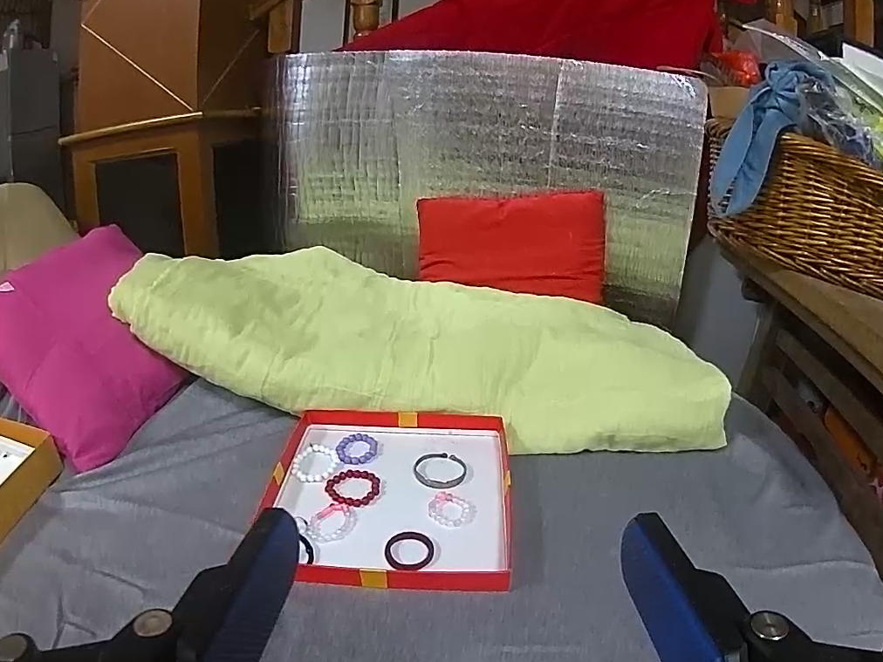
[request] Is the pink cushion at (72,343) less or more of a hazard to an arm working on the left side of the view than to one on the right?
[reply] More
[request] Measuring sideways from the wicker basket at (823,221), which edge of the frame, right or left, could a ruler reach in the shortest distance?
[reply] Right
